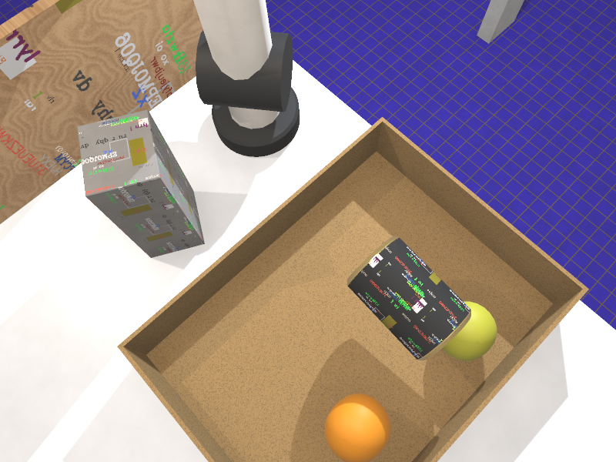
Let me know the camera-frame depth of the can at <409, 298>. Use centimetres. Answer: about 47 cm
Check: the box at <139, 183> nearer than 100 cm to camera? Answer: yes
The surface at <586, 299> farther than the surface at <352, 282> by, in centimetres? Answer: about 101 cm
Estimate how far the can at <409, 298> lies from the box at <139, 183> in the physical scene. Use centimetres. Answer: about 27 cm
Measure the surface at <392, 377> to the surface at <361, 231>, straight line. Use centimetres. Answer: about 18 cm
